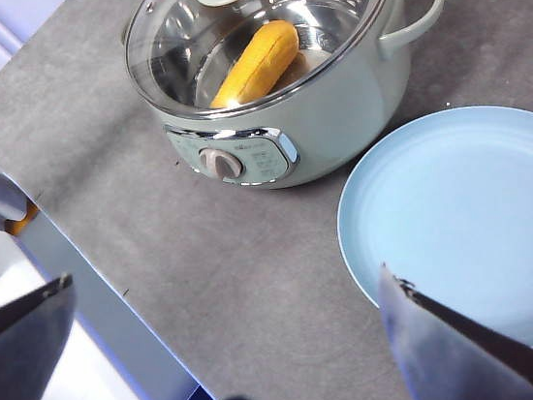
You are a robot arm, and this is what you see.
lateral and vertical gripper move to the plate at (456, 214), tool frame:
18.4 cm right, 6.6 cm down.
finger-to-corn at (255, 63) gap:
31.6 cm.
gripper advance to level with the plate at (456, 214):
21.3 cm.
